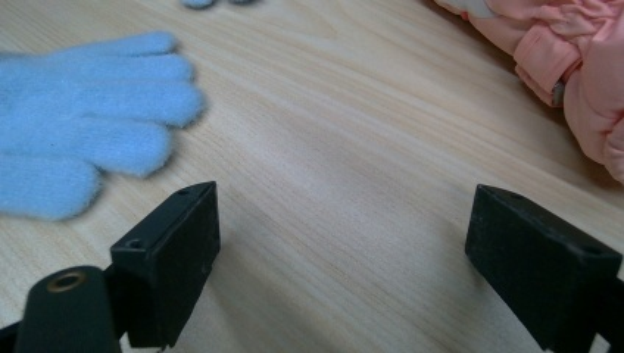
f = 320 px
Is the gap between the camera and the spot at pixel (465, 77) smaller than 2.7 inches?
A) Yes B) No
B) No

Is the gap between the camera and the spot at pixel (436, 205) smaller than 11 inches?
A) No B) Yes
B) Yes

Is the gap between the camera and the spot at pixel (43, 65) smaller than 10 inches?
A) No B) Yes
B) Yes

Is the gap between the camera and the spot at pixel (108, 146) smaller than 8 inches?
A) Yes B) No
A) Yes

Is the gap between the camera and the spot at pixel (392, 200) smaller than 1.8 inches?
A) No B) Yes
A) No

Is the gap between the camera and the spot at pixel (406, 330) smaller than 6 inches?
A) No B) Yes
B) Yes

